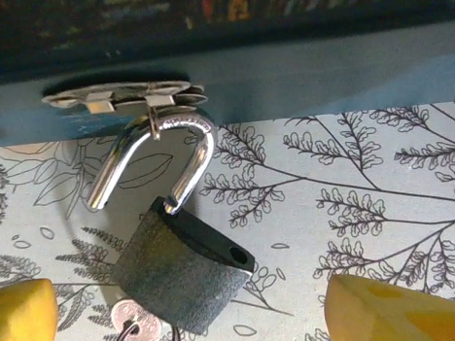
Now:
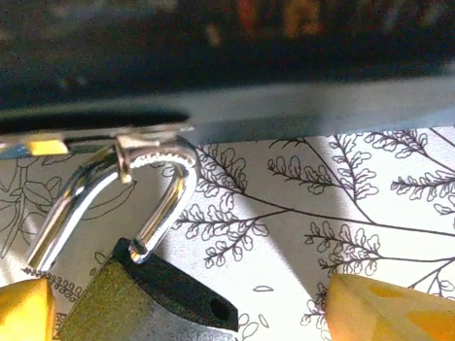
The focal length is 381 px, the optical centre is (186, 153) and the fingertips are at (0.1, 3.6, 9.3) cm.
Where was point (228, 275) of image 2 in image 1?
[249, 234]
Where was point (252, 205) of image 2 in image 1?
[270, 174]
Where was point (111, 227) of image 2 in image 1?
[152, 194]
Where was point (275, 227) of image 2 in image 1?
[290, 193]
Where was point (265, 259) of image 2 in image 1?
[282, 221]
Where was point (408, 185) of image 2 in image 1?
[411, 155]
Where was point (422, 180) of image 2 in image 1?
[424, 151]
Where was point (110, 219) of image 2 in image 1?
[152, 186]
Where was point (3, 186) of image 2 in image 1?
[67, 161]
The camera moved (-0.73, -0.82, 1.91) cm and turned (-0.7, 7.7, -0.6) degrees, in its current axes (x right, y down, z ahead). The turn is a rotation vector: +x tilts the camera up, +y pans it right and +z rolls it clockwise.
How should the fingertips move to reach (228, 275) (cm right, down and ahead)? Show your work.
Same point in image 1: (249, 234)
Lens distortion: small
Without the rotation = (249, 234) rotated by (0.7, -7.7, 0.6) degrees = (196, 229)
Parallax in y = 229 - 275 = -46 px
Pixels from centre = 229 - 153 = 76 px
Depth = (focal length × move down - pixels from centre × move ahead) / parallax = (381 × (-0.82) - 76 × 1.91) / (-46) = (-312.42 - 145.16) / (-46) = -457.58 / (-46) = 9.9 cm
Right of the camera = (x - centre x) × depth / focal length = (228 - 186) × 9.9 / 381 = 1.1 cm
Down from the camera = (y - centre y) × depth / focal length = (275 - 153) × 9.9 / 381 = 3.2 cm
From the fingertips = (right, down, depth) - fingertips = (1.1, 3.2, 9.9) - (0.1, 3.6, 9.3) = (1.0, -0.4, 0.6) cm
Between the fingers? maybe
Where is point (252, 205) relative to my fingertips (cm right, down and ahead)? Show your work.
Same point in image 1: (270, 174)
Lens distortion: small
Without the rotation = (270, 174) rotated by (0.7, -7.7, 0.6) degrees = (217, 170)
Parallax in x = 217 - 252 = -35 px
Pixels from centre = 217 - 186 = 31 px
Depth = (focal length × move right - pixels from centre × move ahead) / parallax = (381 × (-0.73) - 31 × 1.91) / (-35) = (-278.13 - 59.21) / (-35) = -337.34 / (-35) = 9.6 cm
Right of the camera = (x - centre x) × depth / focal length = (252 - 186) × 9.6 / 381 = 1.7 cm
Down from the camera = (y - centre y) × depth / focal length = (205 - 153) × 9.6 / 381 = 1.3 cm
From the fingertips = (right, down, depth) - fingertips = (1.7, 1.3, 9.6) - (0.1, 3.6, 9.3) = (1.6, -2.3, 0.3) cm
Between the fingers? no
